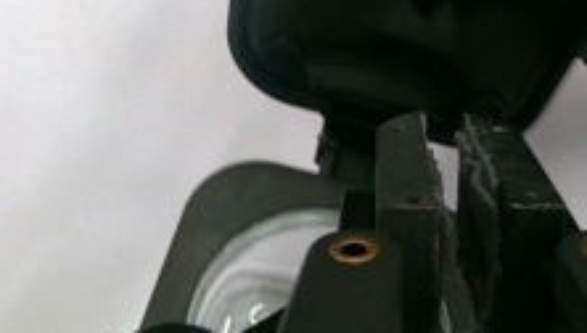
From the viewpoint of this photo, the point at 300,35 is 12cm away.
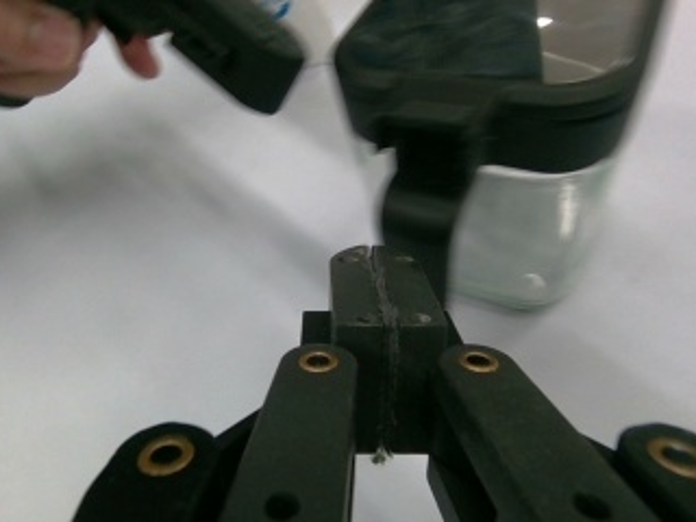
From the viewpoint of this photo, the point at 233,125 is 26cm away.
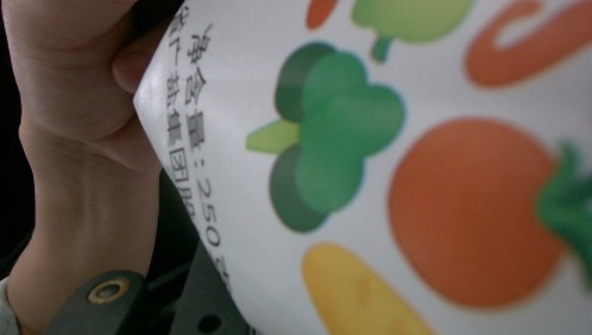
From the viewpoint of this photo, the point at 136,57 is 9cm away.
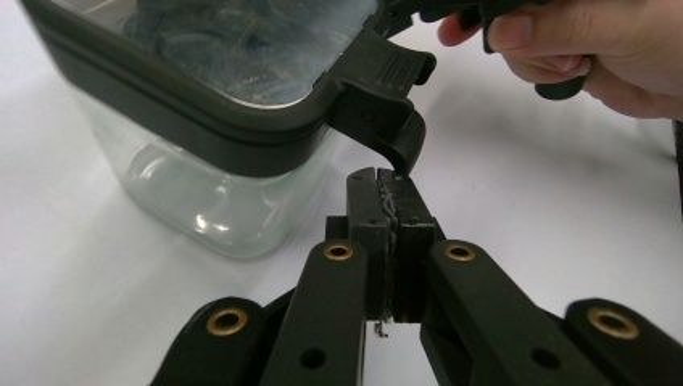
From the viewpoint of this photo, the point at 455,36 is 17cm away.
